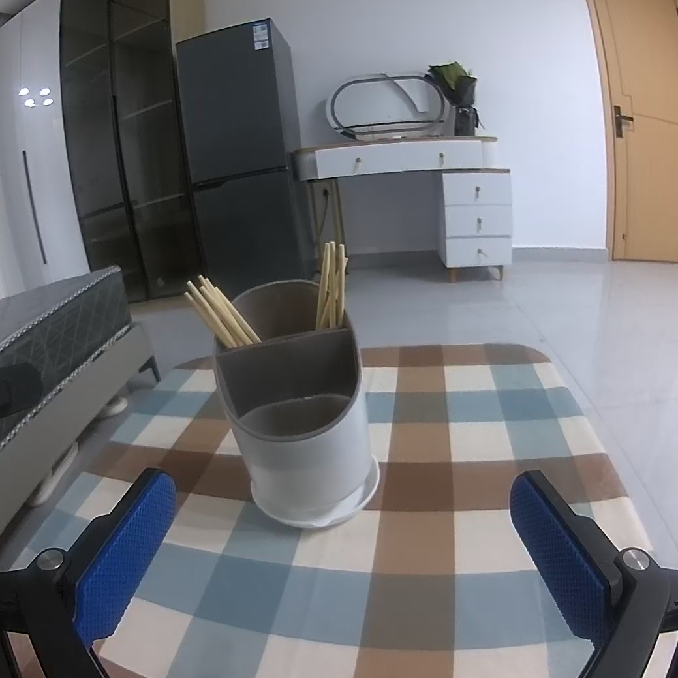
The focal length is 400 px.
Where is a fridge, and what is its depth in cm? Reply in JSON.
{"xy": [238, 104], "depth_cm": 150.7}
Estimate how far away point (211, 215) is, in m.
1.753
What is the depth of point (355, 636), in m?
0.223
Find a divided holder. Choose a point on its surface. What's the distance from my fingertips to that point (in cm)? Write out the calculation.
Where the fingertips would meet: at (348, 467), depth: about 12.9 cm
Divided holder: at (293, 402), depth: about 28.9 cm
Forward = object depth - fingertip depth = 28.9 - 12.9 = 16.0 cm
Right of the fingertips: about -3.9 cm
Down from the fingertips: about -0.3 cm
Straight-line distance = sqrt(forward^2 + right^2 + down^2) = sqrt(16.0^2 + (-3.9)^2 + (-0.3)^2) = 16.5 cm
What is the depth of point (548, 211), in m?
2.122
